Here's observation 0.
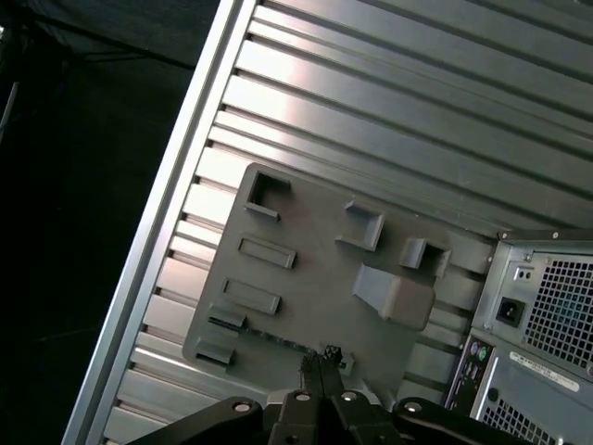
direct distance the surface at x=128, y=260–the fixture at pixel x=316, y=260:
7 in
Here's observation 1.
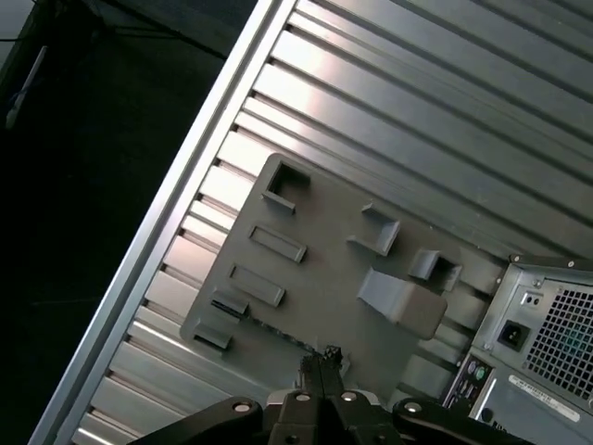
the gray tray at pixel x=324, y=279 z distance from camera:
14 in
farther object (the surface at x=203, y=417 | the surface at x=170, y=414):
the surface at x=170, y=414
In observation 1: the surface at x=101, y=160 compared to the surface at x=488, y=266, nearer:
the surface at x=488, y=266
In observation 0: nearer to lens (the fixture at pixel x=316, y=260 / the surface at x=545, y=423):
the surface at x=545, y=423
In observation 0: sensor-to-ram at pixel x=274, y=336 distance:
14 in
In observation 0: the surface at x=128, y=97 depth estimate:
48 in
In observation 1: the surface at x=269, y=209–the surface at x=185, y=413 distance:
9 in
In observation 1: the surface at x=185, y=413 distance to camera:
14 in
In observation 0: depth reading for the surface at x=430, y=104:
15 in
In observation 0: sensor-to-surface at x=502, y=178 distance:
15 in
